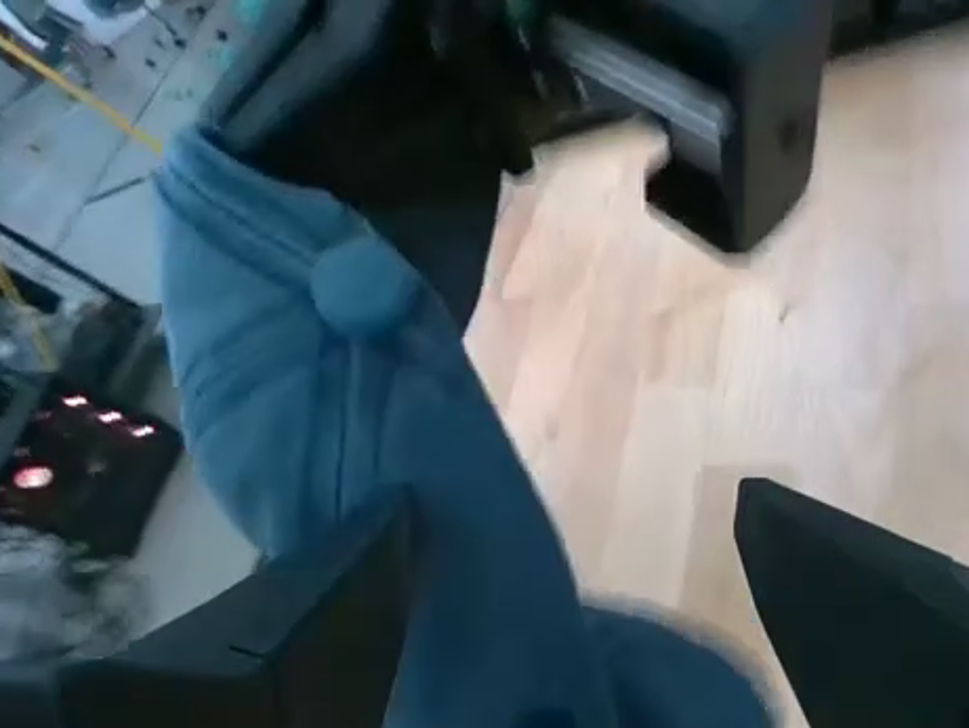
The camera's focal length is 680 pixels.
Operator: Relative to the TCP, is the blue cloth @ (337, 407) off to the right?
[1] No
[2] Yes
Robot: [1] No
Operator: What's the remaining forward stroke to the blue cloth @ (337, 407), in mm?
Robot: 5 mm.
